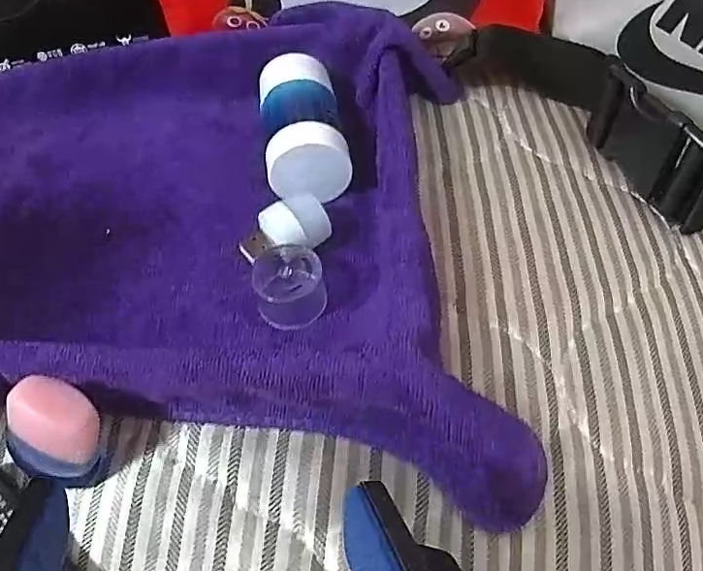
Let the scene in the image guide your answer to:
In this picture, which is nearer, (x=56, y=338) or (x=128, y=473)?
(x=128, y=473)

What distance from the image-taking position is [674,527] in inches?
6.80

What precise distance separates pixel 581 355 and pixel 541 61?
0.174 m

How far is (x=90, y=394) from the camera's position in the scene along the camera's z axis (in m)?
0.185

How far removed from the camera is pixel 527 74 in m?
0.310

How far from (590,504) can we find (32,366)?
0.639 feet

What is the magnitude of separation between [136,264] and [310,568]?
0.148 meters

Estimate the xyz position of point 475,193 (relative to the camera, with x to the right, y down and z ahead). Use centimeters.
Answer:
(5.8, -4.2, 26.9)

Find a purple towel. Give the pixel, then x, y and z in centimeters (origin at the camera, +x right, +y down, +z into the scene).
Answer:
[118, 223], at (-10.7, -3.0, 26.1)

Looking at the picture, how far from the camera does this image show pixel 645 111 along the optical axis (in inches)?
9.71

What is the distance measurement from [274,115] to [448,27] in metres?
0.135

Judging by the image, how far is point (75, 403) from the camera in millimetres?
174

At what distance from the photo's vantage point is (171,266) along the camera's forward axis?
0.243 metres

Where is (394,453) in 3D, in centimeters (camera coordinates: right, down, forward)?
(1.5, 5.4, 19.1)

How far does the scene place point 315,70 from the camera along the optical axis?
10.70 inches

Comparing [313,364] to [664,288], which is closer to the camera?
[313,364]

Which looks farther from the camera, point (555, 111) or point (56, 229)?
point (555, 111)

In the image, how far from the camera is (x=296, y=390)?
0.177 m

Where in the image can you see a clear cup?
(289,286)

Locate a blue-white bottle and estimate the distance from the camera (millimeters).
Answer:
(300, 123), 240 millimeters

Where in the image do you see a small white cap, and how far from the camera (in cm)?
(292, 220), 22.7 cm
